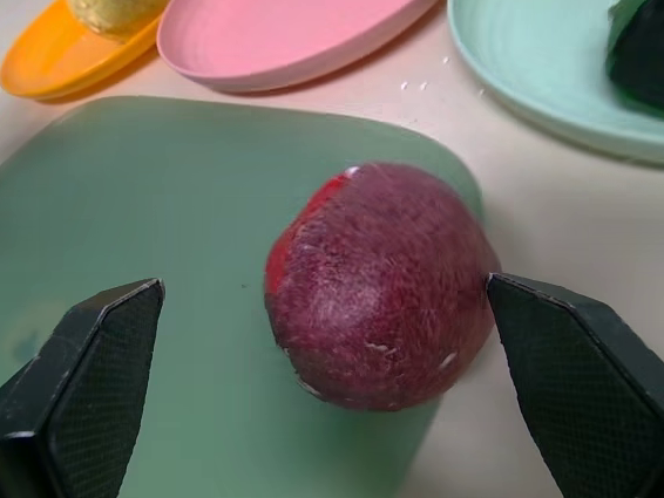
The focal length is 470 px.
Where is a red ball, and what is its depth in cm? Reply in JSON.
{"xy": [383, 288], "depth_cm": 9.4}
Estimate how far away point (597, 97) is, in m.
0.151
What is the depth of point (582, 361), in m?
0.069
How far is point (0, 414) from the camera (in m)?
0.057
